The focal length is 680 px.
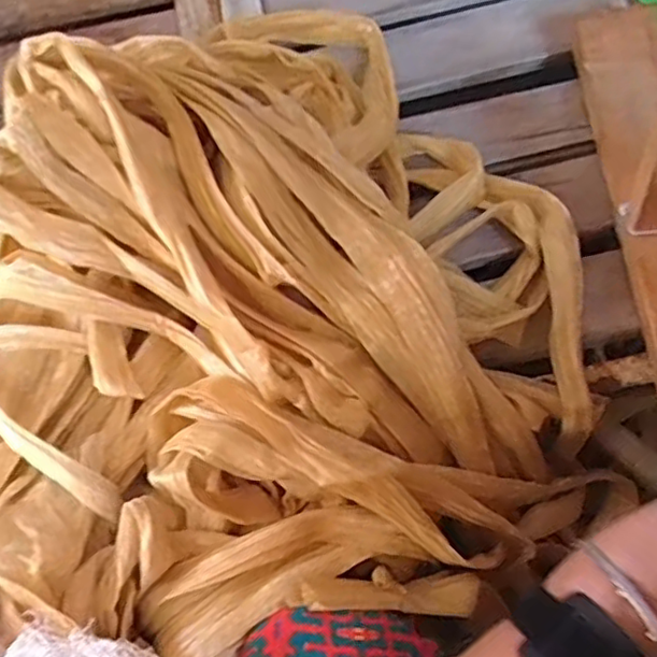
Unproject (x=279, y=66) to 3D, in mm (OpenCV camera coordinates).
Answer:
(-32, -178, 497)

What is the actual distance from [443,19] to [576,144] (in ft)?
0.509

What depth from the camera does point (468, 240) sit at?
0.462 metres

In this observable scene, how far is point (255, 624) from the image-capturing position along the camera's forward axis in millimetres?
350

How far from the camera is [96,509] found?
38.4 centimetres

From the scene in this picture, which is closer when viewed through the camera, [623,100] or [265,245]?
[265,245]

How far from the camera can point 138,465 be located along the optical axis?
0.406 metres

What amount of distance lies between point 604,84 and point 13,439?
428 millimetres

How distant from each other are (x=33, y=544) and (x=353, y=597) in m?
0.170

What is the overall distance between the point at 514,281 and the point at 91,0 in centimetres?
41.6

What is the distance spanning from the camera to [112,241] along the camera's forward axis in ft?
1.348

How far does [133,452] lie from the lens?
0.408 metres

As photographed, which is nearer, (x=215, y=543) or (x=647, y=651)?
(x=647, y=651)

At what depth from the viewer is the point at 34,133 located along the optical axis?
1.312 ft

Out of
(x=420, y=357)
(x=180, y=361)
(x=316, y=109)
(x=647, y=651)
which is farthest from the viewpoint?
(x=316, y=109)

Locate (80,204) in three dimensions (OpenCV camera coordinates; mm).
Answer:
(-139, -67, 410)

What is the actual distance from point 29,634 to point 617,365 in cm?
35.5

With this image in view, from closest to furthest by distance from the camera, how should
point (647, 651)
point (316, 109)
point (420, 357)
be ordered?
1. point (647, 651)
2. point (420, 357)
3. point (316, 109)

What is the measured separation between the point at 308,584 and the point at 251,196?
0.701ft

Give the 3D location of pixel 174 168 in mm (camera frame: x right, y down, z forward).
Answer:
(-87, -90, 414)

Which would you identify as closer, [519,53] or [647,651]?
[647,651]

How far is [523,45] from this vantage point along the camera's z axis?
1.666 ft

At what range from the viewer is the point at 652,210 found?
384 mm
